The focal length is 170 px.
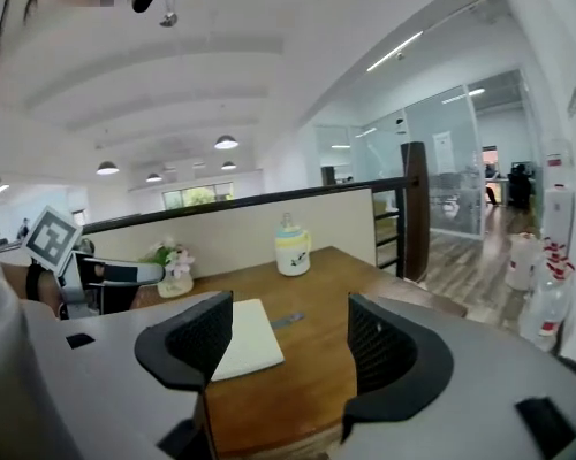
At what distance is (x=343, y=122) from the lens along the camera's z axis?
357.0 cm

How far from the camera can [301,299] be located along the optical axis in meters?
0.470

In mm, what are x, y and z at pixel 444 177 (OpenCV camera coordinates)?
(2619, -800, 2249)

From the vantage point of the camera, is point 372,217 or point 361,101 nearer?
point 372,217

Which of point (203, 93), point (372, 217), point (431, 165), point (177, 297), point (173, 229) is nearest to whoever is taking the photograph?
point (177, 297)

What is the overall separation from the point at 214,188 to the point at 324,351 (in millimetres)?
6034

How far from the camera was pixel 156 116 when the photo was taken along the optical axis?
3.160 m

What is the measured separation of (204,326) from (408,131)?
158.39 inches

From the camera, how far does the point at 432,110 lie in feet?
6.711

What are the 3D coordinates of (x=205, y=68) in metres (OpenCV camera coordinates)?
(-1.609, -3.093, 2.321)

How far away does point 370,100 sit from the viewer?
3071 mm

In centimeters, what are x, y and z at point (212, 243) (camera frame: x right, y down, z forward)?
(-29.8, 5.7, 65.7)

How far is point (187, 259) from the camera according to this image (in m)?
0.514

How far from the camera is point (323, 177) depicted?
2426mm

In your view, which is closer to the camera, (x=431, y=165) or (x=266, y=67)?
(x=431, y=165)

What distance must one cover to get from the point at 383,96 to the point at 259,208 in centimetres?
398.2

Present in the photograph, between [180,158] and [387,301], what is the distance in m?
6.537

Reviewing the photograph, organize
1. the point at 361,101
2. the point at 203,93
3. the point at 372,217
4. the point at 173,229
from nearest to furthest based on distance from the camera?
the point at 173,229 → the point at 372,217 → the point at 203,93 → the point at 361,101

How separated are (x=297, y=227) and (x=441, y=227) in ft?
10.663

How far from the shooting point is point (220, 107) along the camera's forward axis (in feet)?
11.863

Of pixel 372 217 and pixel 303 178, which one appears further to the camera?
pixel 303 178

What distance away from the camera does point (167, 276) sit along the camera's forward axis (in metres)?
0.473

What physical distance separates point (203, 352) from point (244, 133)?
5.888 meters
